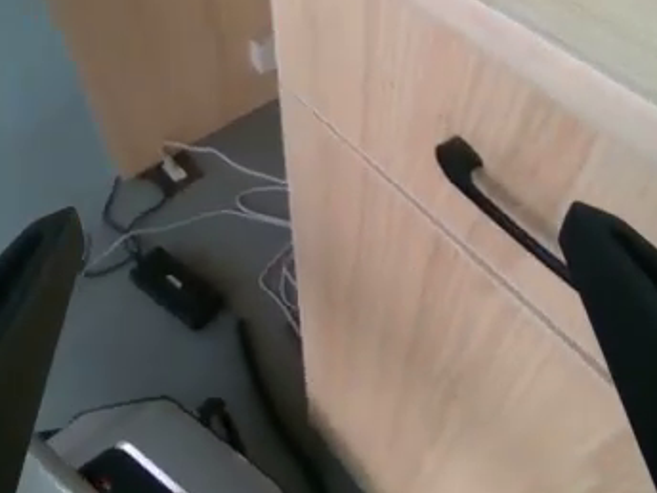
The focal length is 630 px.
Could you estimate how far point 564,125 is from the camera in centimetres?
27.1

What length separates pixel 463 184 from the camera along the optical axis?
0.329 metres

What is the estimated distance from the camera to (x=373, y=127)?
1.269 feet

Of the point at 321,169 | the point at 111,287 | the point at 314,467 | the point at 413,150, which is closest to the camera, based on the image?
the point at 413,150

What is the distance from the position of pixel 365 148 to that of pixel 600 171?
0.556 feet

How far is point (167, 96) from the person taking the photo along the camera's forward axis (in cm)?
142.2

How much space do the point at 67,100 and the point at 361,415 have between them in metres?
1.279

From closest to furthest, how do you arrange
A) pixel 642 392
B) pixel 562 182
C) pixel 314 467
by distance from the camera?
pixel 642 392 → pixel 562 182 → pixel 314 467

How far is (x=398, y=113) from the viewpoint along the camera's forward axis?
0.357 metres

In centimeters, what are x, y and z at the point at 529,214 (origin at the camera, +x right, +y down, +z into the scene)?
(9.9, -1.5, 32.0)

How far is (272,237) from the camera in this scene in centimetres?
130.6

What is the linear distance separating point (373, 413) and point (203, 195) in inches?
34.70

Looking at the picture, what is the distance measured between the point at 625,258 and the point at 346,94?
11.72 inches

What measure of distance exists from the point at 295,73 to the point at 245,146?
1.123 meters

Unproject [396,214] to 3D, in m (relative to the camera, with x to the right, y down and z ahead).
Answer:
(0.045, -0.021, 0.433)

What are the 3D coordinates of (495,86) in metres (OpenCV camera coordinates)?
(0.074, -0.071, 0.288)

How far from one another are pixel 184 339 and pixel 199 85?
61.0 cm

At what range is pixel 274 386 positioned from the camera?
1.151 m

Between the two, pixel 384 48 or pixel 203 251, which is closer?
pixel 384 48

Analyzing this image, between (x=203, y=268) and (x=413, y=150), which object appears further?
(x=203, y=268)

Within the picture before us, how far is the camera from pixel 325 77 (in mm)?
397

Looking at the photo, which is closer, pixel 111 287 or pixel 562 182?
pixel 562 182

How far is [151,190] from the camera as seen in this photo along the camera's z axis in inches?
58.12
